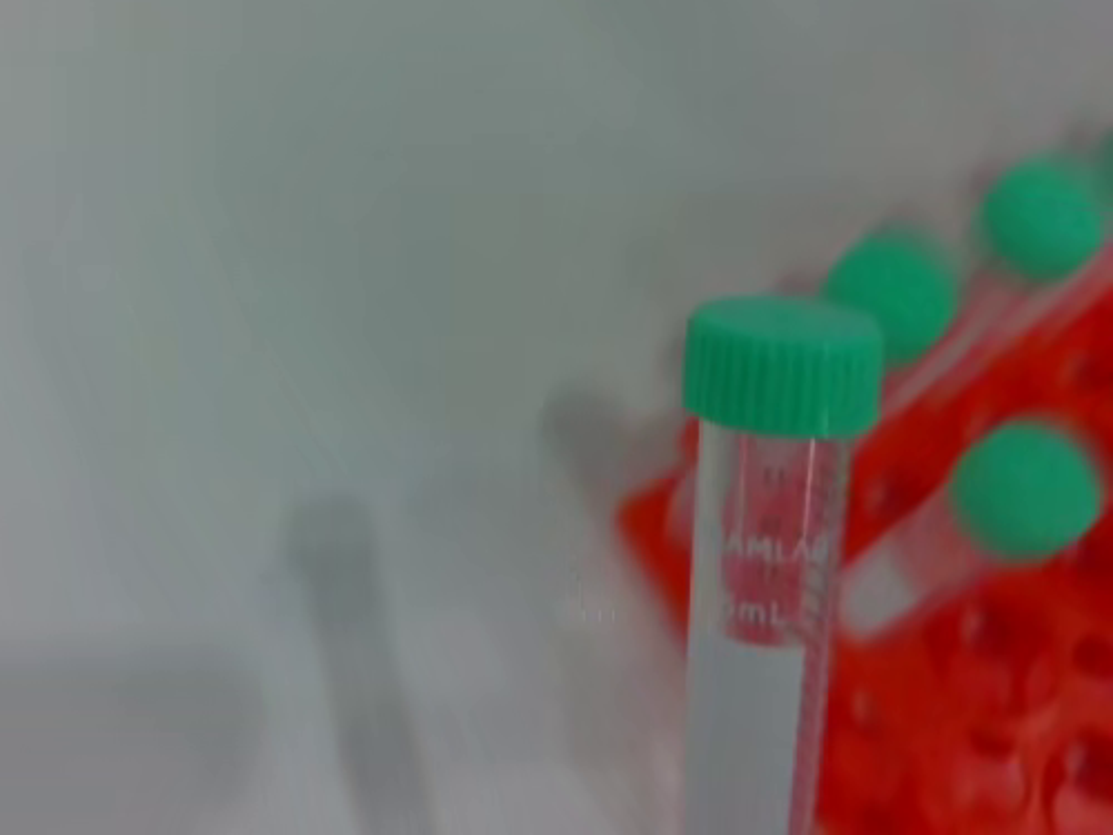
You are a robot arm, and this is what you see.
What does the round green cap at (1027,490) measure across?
2.2 centimeters
